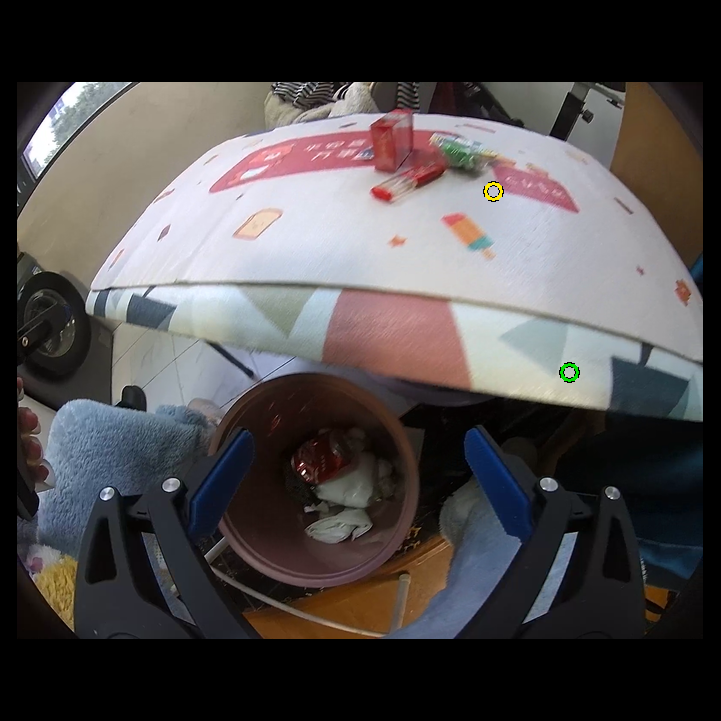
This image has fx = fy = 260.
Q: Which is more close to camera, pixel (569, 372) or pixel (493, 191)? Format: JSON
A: {"value": "pixel (569, 372)"}
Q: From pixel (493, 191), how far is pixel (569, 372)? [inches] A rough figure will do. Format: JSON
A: {"value_in": 7}
